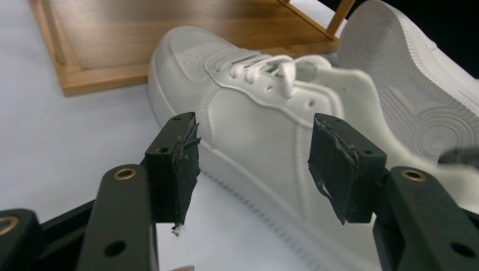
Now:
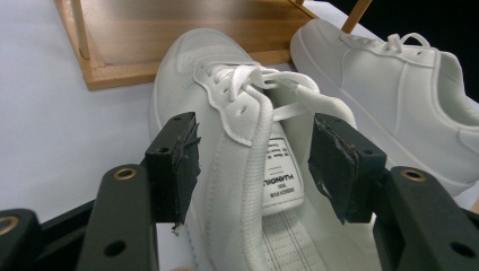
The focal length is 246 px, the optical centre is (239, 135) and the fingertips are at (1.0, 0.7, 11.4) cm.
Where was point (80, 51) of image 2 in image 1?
[56, 56]
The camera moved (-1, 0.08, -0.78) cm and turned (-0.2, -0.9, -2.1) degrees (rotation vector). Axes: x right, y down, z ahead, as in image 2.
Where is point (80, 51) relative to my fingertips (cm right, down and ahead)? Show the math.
Same point in image 1: (56, 56)
Lens distortion: small, but there's too little parallax to triangulate reliably
Depth by eye ≈ 23.5 cm
Right of the camera ≈ -15.3 cm
Down from the camera ≈ -8.2 cm
Offset = (right, down, depth) - fingertips = (-15.3, -8.2, 23.5) - (1.0, 0.7, 11.4) = (-16.3, -8.9, 12.1) cm
Between the fingers? no
